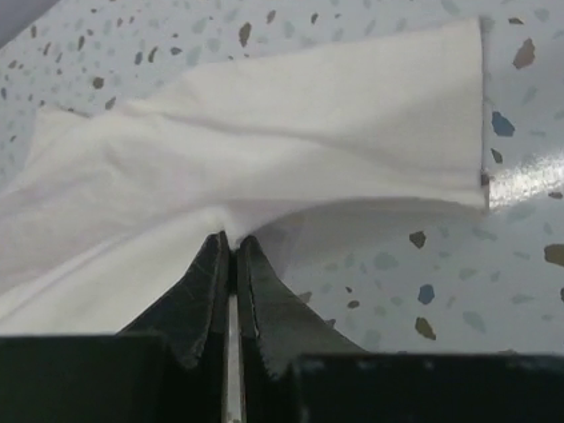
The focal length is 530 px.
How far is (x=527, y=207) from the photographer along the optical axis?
1.260 feet

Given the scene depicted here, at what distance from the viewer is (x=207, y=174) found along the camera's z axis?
48.7 cm

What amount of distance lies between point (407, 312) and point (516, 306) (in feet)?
0.255

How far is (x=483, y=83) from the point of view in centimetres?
40.2

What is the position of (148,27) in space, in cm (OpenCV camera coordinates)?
(-15.4, -21.3, 58.4)

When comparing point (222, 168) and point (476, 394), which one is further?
point (222, 168)

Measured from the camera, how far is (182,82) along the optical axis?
53.6cm

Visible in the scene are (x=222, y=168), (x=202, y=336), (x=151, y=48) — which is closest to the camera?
(x=202, y=336)

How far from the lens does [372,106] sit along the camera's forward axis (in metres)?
0.437

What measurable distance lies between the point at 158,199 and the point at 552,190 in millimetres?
333

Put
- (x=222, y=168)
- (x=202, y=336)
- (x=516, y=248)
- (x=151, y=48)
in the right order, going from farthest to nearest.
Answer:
(x=151, y=48) → (x=222, y=168) → (x=516, y=248) → (x=202, y=336)

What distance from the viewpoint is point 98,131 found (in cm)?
56.9

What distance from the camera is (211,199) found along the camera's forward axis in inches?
18.78

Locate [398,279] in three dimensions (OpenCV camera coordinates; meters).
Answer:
(0.091, 0.053, 0.428)

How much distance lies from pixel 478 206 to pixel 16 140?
60.6cm

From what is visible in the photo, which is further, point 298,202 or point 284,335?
point 298,202

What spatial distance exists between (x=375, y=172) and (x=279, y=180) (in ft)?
0.267

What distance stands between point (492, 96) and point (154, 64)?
0.358 metres

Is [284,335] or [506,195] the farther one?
[506,195]

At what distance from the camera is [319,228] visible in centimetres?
46.3

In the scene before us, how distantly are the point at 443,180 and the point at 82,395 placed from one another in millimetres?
405

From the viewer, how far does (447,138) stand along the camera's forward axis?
41.2cm

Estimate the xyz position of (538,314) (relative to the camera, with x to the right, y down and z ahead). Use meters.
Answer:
(0.175, 0.070, 0.378)
